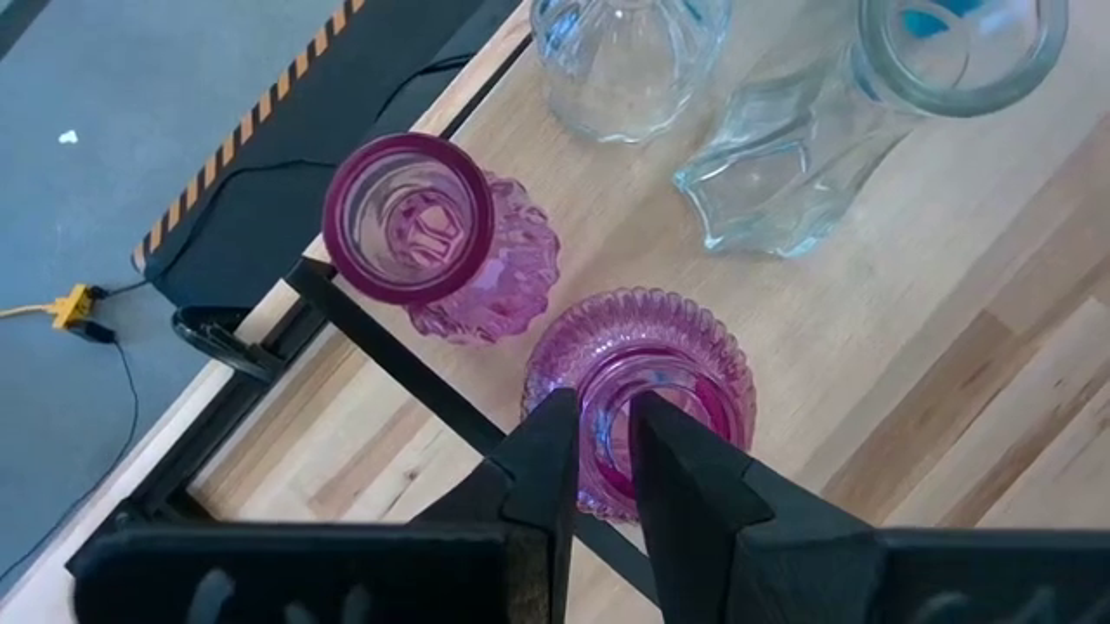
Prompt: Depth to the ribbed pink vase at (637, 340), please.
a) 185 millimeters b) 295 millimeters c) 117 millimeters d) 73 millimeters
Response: c) 117 millimeters

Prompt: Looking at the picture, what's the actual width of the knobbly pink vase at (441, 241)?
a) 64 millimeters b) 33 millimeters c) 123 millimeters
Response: b) 33 millimeters

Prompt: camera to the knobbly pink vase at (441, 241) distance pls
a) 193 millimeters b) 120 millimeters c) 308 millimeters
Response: b) 120 millimeters

